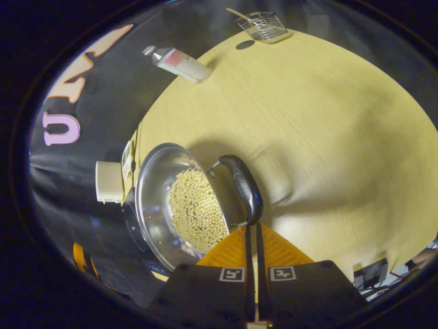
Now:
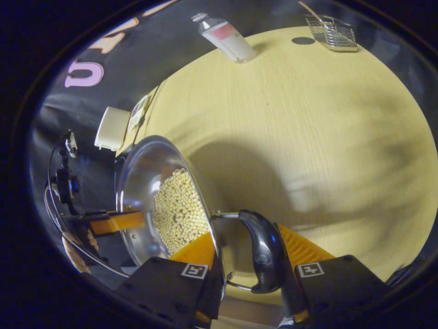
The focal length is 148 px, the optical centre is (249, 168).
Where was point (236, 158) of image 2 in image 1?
hidden
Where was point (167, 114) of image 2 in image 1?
hidden
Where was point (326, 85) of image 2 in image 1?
[278, 73]
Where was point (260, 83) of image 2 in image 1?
[223, 93]
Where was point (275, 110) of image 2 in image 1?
[244, 109]
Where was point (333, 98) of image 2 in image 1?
[288, 80]
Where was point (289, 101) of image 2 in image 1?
[253, 97]
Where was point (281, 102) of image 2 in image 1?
[247, 101]
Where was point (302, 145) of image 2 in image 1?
[280, 127]
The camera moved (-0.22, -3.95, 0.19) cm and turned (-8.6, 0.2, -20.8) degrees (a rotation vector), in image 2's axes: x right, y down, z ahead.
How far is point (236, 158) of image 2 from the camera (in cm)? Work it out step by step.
In image 1: hidden, so can't triangulate
Estimated depth ≈ 22.8 cm
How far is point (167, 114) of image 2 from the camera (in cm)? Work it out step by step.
In image 1: hidden, so can't triangulate
Estimated depth ≈ 34.8 cm
